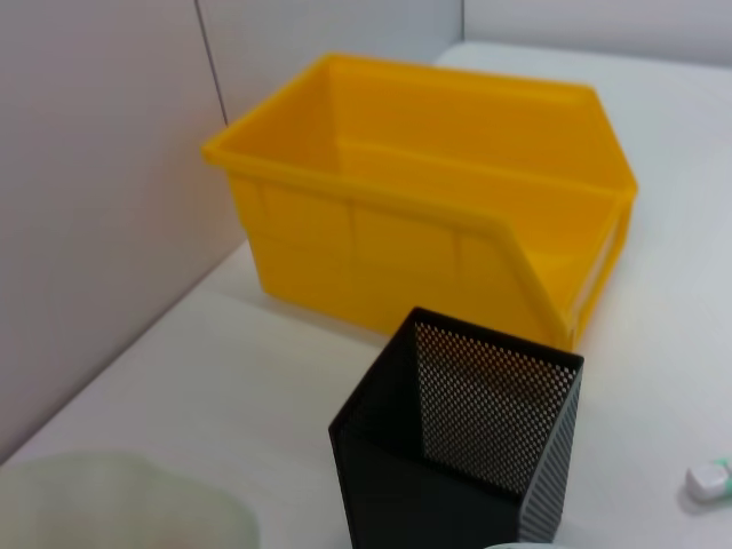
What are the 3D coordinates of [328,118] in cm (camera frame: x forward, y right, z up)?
(49.7, -2.1, 11.4)

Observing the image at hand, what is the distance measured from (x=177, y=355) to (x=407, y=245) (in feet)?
0.58

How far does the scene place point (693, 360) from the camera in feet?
1.32

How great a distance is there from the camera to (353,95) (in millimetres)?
489

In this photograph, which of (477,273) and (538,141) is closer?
(477,273)

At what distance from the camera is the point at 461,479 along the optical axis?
0.35 metres

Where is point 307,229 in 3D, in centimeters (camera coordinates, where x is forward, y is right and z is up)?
(41.2, -3.0, 2.9)

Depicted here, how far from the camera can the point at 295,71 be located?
552 mm

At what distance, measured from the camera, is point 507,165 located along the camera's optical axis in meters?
0.46

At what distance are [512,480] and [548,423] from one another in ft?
0.18

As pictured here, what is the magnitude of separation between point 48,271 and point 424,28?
1.591 feet

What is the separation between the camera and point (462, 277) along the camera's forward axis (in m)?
0.37

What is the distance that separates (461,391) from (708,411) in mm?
153

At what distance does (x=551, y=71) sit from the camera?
0.71 metres

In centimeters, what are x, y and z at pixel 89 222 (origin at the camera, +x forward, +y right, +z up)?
(41.6, -15.9, 3.3)

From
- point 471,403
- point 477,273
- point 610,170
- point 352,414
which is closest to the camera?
point 352,414

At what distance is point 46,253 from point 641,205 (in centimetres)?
40.6

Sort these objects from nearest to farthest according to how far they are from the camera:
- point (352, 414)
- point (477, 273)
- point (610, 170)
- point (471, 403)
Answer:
point (352, 414), point (471, 403), point (477, 273), point (610, 170)

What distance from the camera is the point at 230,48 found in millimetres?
484

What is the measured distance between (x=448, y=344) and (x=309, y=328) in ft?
0.57

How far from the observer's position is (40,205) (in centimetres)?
38.5

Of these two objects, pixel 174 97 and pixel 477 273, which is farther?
pixel 174 97

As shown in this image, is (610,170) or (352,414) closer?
(352,414)
